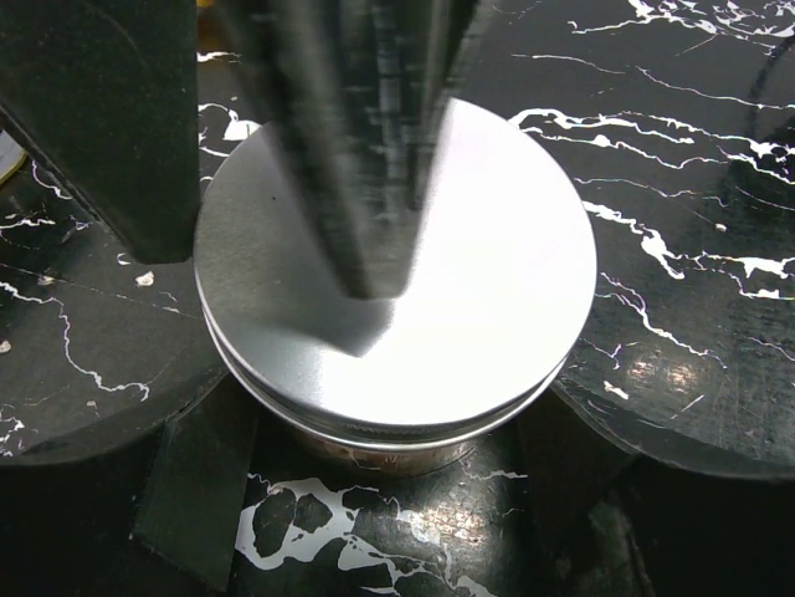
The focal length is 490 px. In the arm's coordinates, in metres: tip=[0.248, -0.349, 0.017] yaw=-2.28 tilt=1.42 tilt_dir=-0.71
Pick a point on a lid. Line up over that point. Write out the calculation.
Lid: pixel (497, 261)
Where the gripper would land: (393, 365)
Gap right in the picture ≈ 0.022 m
Gap up in the picture ≈ -0.004 m
Picture right, in the arm's axes = (cos(yaw), sin(yaw)) = (cos(-2.28), sin(-2.28)) = (-0.651, -0.759)
Picture up, in the arm's axes = (-sin(yaw), cos(yaw)) = (0.759, -0.651)
Move = gap right × picture right + gap up × picture up = 0.022 × (-0.651, -0.759) + (-0.004) × (0.759, -0.651) = (-0.017, -0.014) m
Target = tip + move = (0.248, -0.349) + (-0.017, -0.014) = (0.231, -0.363) m
Distance to move = √((-0.017)² + (-0.014)²) = 0.022 m
Lined up already (within 0.02 m)? 0.022 ≥ 0.02, so no
